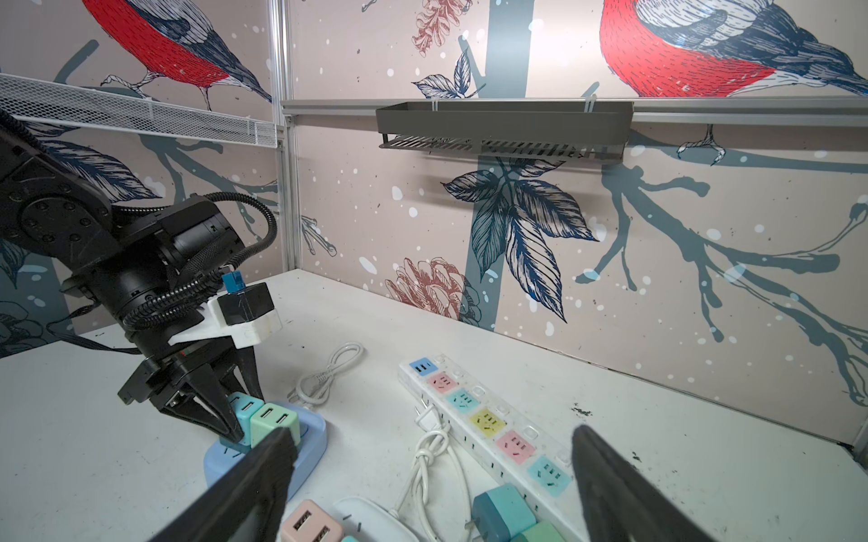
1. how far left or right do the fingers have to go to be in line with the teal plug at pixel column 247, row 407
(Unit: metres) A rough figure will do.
0.18 m to the left
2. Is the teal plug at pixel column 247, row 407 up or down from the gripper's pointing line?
Down
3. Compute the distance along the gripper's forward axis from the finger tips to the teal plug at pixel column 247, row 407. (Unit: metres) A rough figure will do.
Approx. 0.16 m
